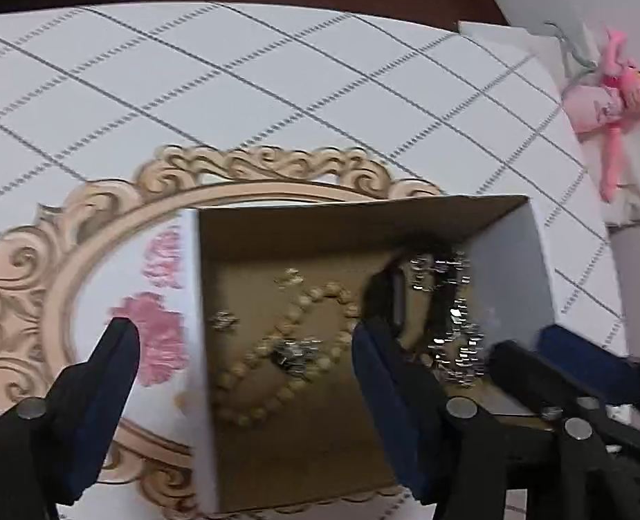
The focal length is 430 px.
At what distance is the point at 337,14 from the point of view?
0.977 feet

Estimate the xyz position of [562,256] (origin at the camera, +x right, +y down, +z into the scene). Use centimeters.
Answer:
(19.2, 0.2, 29.6)

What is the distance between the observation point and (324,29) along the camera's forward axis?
0.290 m

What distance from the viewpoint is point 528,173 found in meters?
0.307

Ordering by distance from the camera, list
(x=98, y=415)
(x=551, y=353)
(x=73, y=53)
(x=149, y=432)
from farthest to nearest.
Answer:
(x=73, y=53)
(x=149, y=432)
(x=551, y=353)
(x=98, y=415)

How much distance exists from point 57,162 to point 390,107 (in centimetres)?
22.5

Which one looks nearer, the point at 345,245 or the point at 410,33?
the point at 345,245

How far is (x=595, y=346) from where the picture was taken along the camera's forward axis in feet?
0.504

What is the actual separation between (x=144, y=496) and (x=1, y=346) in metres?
0.111

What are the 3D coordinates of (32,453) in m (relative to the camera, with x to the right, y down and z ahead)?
(-0.051, 0.038, 0.060)

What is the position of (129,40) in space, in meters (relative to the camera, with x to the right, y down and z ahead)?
(-0.129, -0.152, 0.244)

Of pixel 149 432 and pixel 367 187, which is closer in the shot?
pixel 149 432

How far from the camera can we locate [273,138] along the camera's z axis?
25.2cm

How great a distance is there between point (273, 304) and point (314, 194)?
7.1 centimetres

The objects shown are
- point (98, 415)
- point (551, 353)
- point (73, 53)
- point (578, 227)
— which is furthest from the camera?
point (578, 227)

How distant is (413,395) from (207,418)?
7.9 cm

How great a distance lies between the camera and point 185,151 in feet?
0.770

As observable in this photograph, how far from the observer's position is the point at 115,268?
0.208 metres

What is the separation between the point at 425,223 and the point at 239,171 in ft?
0.363

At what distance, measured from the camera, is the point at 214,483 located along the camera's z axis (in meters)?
0.134

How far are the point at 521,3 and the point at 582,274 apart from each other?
3.049ft

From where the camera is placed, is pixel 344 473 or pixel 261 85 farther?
pixel 261 85

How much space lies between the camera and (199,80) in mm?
249
